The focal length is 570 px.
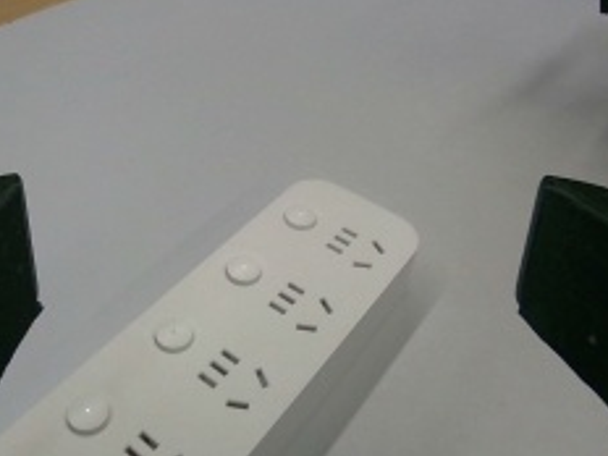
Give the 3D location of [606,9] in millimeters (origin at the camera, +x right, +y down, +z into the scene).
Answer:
(184, -135, 372)

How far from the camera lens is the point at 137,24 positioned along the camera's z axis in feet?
1.537

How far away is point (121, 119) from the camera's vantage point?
1.199 ft

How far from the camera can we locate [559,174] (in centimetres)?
35.8

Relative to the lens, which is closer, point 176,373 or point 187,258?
point 176,373

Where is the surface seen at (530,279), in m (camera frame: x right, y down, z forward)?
(0.037, 0.008, 0.098)

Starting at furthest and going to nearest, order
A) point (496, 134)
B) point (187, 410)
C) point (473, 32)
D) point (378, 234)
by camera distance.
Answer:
point (473, 32), point (496, 134), point (378, 234), point (187, 410)

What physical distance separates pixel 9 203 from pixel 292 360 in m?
0.145

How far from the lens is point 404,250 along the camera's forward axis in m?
0.257

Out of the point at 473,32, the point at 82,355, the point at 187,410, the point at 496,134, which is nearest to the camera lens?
the point at 187,410

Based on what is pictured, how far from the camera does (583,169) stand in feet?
1.195

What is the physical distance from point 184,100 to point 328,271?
0.202 metres

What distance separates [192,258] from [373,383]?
107mm

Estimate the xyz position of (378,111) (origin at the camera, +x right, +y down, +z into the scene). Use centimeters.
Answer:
(4.9, -7.9, 39.4)

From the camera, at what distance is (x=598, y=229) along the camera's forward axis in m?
0.084

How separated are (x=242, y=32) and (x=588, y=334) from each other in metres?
0.431

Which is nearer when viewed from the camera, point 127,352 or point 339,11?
point 127,352

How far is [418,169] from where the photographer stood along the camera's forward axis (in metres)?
0.350

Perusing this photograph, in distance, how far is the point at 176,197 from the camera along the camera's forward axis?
315 millimetres

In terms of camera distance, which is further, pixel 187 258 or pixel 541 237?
pixel 187 258

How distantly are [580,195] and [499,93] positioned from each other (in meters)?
0.360

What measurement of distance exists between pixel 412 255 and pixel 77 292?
0.156 metres

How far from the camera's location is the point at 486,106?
1.340 ft
